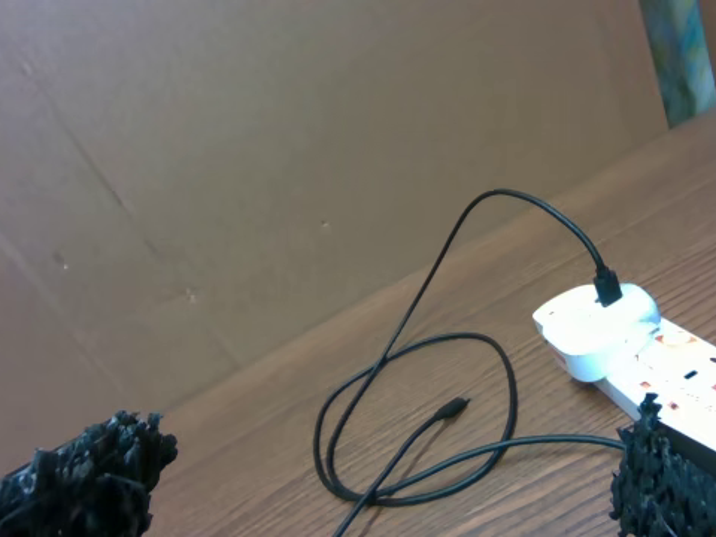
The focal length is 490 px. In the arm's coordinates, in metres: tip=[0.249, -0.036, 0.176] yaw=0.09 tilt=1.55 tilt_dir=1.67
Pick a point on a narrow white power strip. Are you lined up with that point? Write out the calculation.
Narrow white power strip: at (625, 349)
Going straight down, the gripper lands: below the image
Gap right in the image ≈ 0.080 m
Gap up in the image ≈ 0.178 m
Image right, in the arm's axes = (cos(yaw), sin(yaw)) = (cos(0.09), sin(0.09)) = (0.996, 0.090)
Image up, in the arm's axes = (-sin(yaw), cos(yaw)) = (-0.090, 0.996)
Move = gap right × image right + gap up × image up = 0.080 × (0.996, 0.090) + 0.178 × (-0.090, 0.996) = (0.064, 0.184) m
Target = tip + move = (0.249, -0.036) + (0.064, 0.184) = (0.313, 0.148) m
Distance to move = √(0.064² + 0.184²) = 0.195 m
Lined up (within 0.02 m)? 0.195 ≥ 0.02, so no
